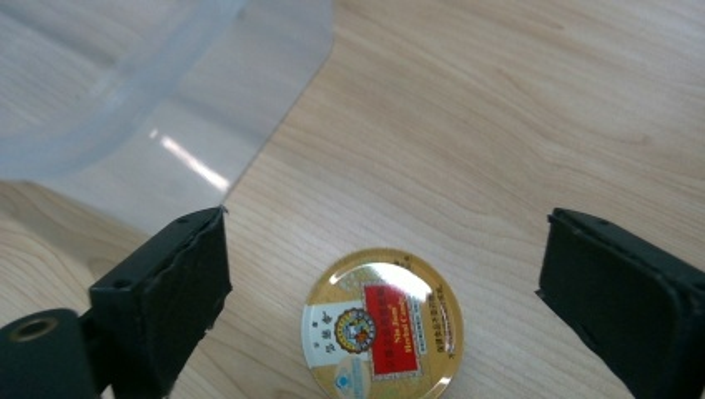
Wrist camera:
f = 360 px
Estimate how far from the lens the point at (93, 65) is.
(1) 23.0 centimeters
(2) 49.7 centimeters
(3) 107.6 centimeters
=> (1)
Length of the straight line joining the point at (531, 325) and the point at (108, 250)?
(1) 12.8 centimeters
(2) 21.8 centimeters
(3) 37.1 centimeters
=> (2)
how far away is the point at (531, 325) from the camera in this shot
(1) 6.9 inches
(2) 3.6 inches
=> (1)
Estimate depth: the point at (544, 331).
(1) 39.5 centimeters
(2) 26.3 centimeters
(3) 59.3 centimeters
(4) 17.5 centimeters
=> (4)
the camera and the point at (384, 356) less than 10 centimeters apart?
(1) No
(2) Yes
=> (1)
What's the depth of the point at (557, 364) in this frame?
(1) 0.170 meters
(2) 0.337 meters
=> (1)
